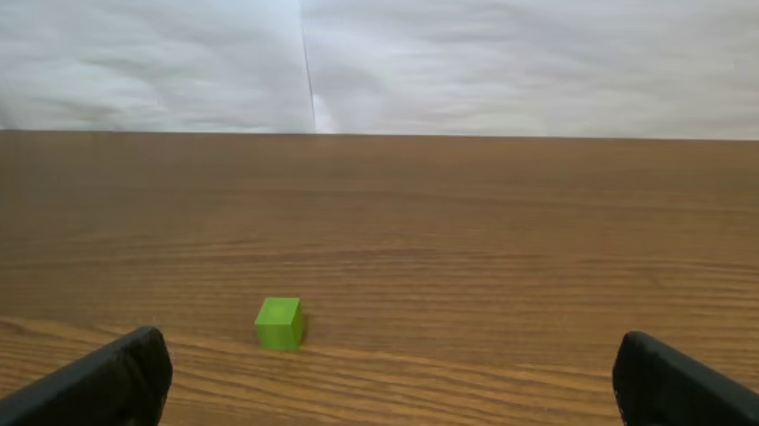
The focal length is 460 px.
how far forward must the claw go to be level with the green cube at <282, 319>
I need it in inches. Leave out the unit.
6.9
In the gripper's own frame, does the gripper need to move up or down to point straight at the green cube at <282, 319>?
down
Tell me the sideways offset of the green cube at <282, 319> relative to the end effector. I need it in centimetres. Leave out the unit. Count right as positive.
-8.0
